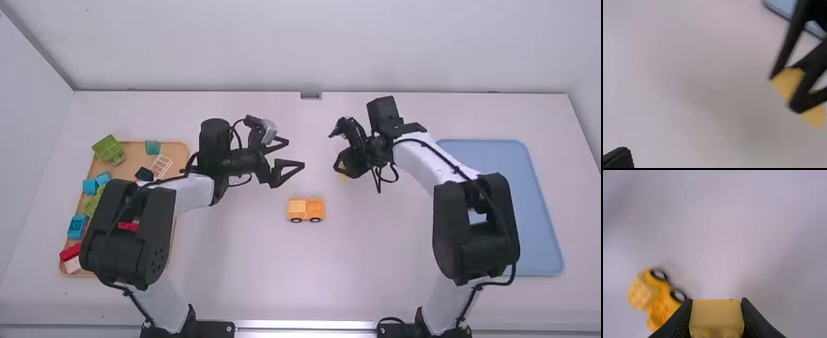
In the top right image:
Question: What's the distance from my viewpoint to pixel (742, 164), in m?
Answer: 0.273

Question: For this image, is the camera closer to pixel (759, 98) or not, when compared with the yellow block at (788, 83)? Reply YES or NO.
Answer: NO

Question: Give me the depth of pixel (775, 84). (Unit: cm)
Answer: 22.6

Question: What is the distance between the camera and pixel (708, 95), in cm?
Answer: 32.2

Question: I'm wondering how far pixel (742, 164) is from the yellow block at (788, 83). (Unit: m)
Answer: 0.103

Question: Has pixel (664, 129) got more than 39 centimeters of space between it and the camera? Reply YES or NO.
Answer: NO

